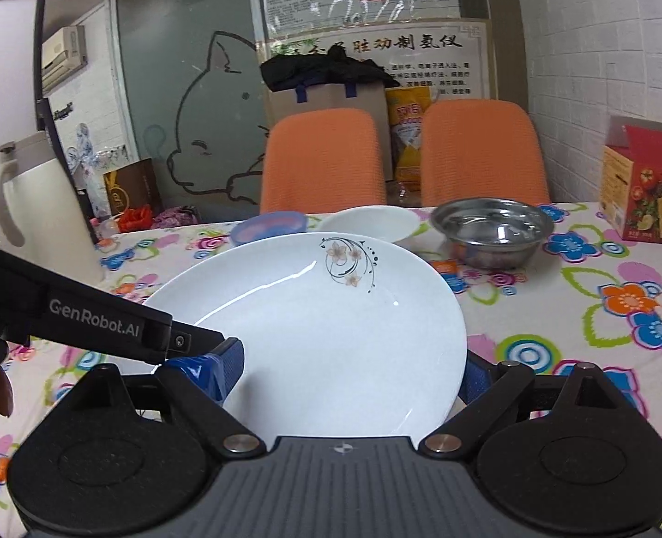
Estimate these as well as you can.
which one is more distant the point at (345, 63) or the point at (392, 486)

The point at (345, 63)

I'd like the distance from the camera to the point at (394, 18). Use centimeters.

107.3cm

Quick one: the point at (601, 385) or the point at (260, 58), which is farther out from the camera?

The point at (260, 58)

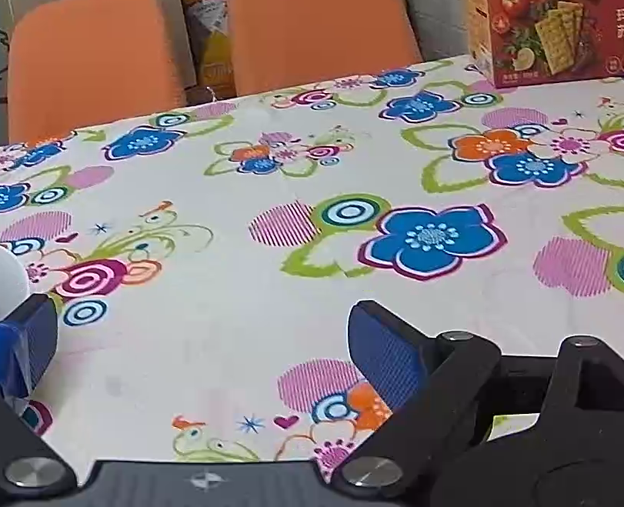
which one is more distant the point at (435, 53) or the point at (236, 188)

The point at (435, 53)

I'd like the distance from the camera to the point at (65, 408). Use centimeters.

25.6cm

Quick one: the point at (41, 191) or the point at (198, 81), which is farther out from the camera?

The point at (198, 81)

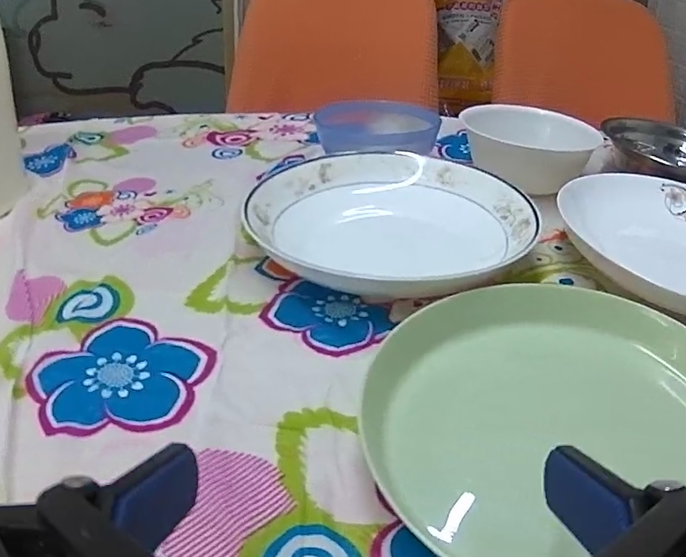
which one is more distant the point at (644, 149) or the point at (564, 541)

The point at (644, 149)

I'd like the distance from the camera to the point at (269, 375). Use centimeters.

26.0cm

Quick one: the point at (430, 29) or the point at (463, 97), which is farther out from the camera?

The point at (463, 97)

